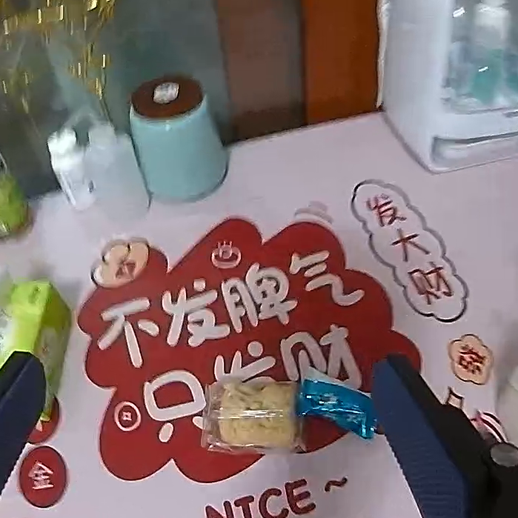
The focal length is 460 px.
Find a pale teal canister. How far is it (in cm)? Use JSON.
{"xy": [175, 136], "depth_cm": 51.9}
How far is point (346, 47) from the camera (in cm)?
59.8
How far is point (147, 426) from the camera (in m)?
0.40
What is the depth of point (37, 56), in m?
0.53
